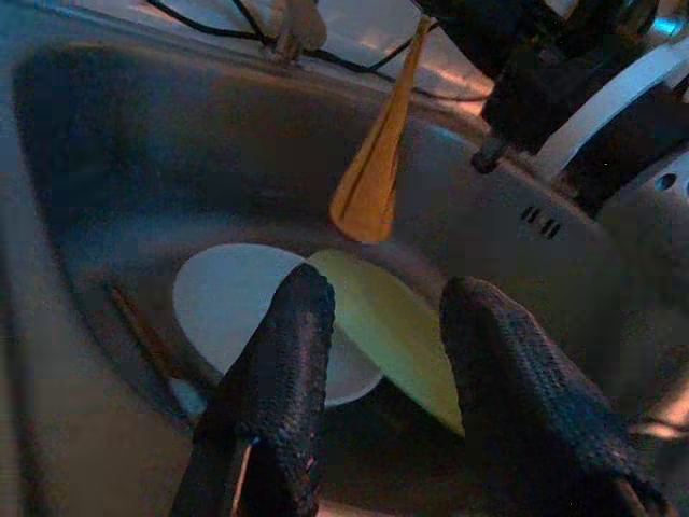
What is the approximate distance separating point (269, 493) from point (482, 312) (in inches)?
1.85

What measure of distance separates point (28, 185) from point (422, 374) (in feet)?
0.895

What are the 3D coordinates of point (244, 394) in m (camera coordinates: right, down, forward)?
(-0.015, 0.019, 0.063)

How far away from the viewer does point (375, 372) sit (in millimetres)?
322

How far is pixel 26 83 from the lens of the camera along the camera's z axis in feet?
0.737

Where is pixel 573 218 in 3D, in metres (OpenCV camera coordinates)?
(0.231, -0.045, 0.442)

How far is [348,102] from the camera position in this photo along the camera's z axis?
0.448 metres

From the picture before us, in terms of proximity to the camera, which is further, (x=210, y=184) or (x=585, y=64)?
(x=210, y=184)

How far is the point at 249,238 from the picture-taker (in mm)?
439

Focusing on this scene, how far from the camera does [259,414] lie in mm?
60

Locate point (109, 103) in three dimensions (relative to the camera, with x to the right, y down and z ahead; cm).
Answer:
(-17.0, -11.3, 30.7)

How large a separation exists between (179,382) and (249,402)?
271 millimetres

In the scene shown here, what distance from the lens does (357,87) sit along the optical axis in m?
0.475

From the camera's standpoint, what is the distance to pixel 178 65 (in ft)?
1.105

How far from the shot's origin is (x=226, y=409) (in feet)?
0.206

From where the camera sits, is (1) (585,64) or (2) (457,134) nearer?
(1) (585,64)

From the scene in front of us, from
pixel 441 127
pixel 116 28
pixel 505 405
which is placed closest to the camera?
pixel 505 405

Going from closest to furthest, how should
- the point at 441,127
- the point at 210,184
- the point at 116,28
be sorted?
the point at 116,28, the point at 210,184, the point at 441,127

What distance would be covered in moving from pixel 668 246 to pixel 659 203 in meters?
0.017

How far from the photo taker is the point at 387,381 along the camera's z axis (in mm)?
358

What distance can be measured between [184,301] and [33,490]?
0.751 feet

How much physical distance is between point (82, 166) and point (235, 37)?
0.697ft

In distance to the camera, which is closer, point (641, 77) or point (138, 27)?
point (641, 77)
